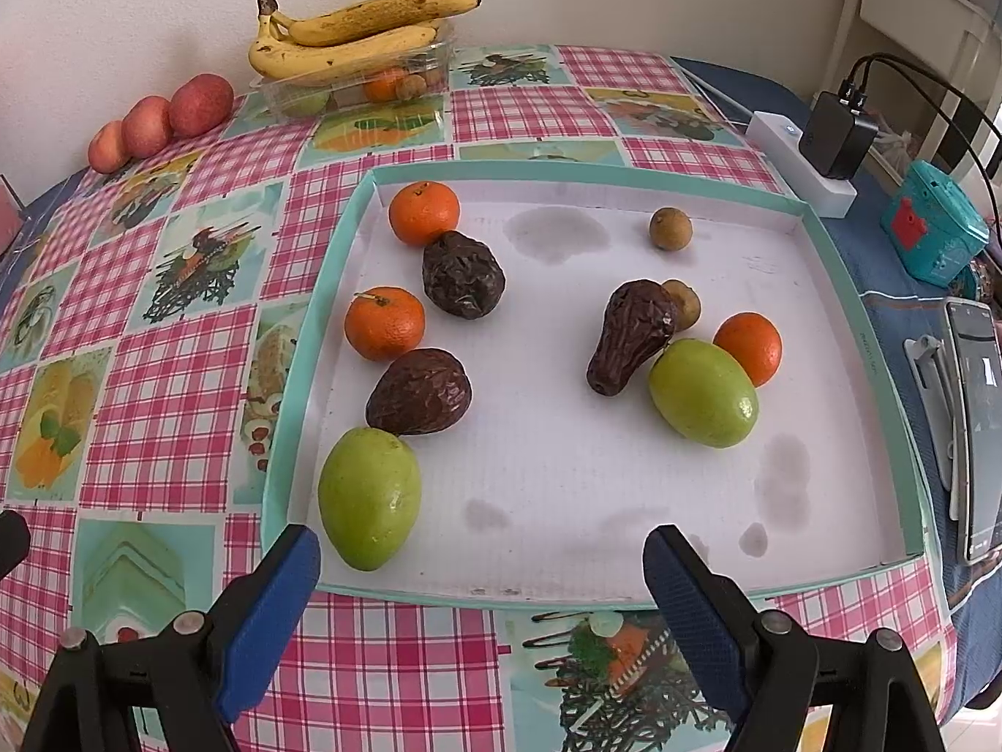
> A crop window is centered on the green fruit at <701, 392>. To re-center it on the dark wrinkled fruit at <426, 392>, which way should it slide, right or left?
Left
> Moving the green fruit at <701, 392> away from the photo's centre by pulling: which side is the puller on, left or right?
Right
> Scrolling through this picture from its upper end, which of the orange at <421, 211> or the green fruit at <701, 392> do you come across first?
The orange
